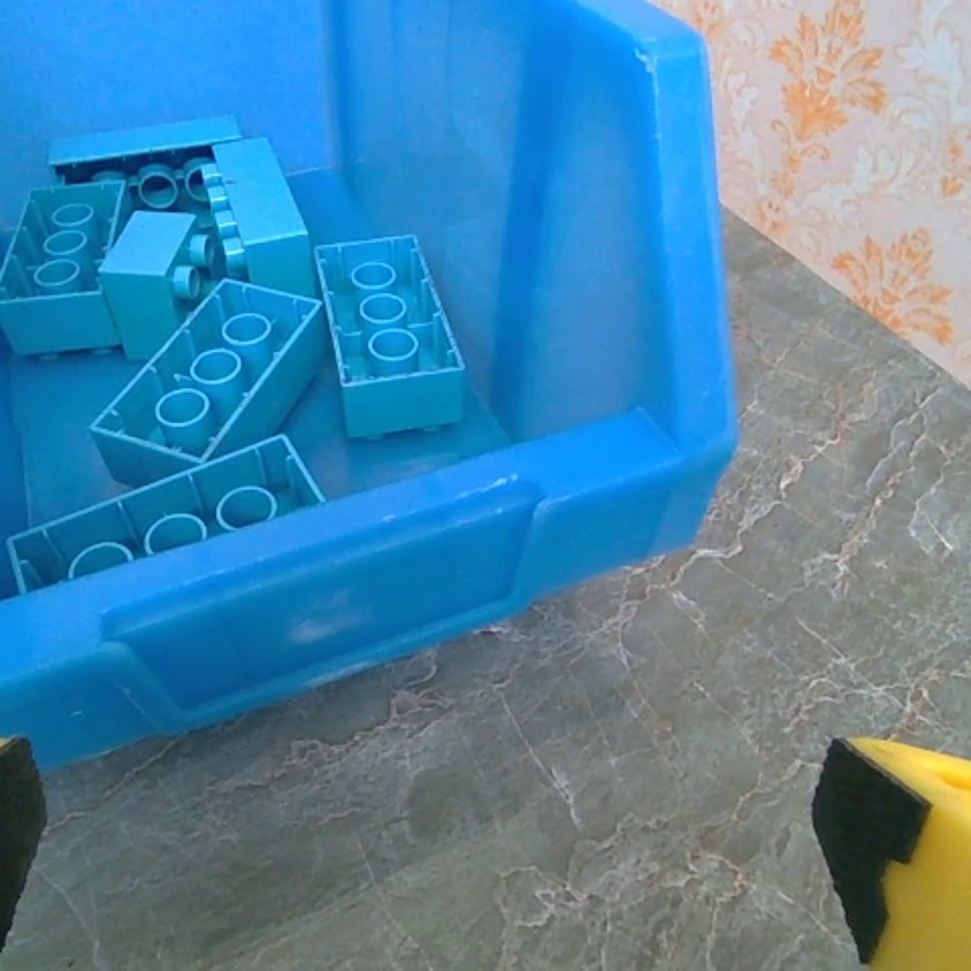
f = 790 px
> For the fingertips to meet the bin seen at 579,263, what sideways, vertical and forward/back shift is required?
Right: 31 mm / up: 41 mm / forward: 95 mm
